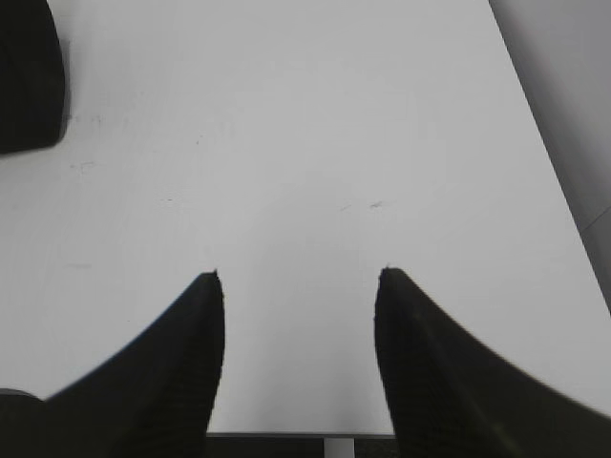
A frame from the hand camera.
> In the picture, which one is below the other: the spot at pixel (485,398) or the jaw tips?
The spot at pixel (485,398)
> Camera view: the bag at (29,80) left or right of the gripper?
Left
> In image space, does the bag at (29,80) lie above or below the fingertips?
Above
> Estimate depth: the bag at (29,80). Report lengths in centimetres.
37.7 cm
